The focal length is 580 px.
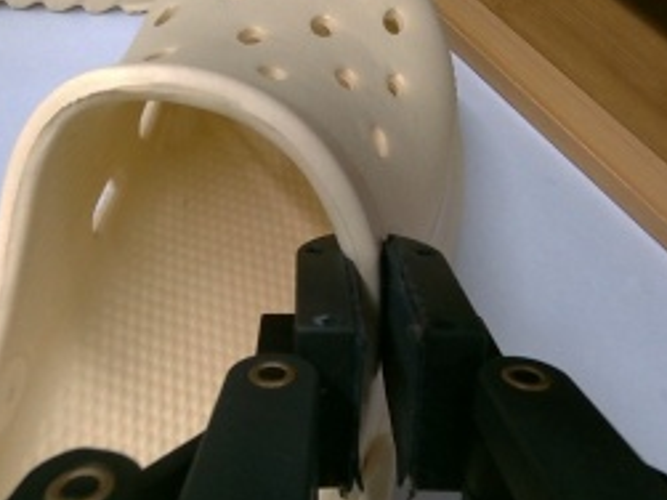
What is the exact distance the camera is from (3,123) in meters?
0.206

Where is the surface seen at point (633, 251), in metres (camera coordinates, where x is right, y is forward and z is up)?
(0.103, 0.202, 0.000)

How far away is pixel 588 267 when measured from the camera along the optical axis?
198mm

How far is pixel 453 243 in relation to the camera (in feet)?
0.641

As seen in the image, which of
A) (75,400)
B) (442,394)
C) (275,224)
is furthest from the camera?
(275,224)

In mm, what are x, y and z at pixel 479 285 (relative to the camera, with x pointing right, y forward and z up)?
(48, 191, -12)

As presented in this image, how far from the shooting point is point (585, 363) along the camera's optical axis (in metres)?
0.184

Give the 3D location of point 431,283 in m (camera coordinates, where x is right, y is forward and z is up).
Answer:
(0.015, 0.088, -0.005)

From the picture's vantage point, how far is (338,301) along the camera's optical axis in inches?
3.24

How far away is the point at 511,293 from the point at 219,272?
9.5 centimetres

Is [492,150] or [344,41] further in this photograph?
[492,150]

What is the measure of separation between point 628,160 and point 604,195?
0.048 ft

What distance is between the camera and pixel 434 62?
0.152 m

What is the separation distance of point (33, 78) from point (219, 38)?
5.27 inches

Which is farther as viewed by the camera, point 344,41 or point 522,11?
point 522,11

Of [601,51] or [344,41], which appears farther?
[601,51]

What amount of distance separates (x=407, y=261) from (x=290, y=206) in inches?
3.48

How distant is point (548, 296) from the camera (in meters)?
0.192

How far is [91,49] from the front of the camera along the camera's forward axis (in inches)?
8.78

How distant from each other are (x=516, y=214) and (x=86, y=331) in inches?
5.68

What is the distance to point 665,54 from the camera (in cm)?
23.7

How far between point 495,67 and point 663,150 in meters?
0.068

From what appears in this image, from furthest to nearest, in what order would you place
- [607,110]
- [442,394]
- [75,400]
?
1. [607,110]
2. [75,400]
3. [442,394]
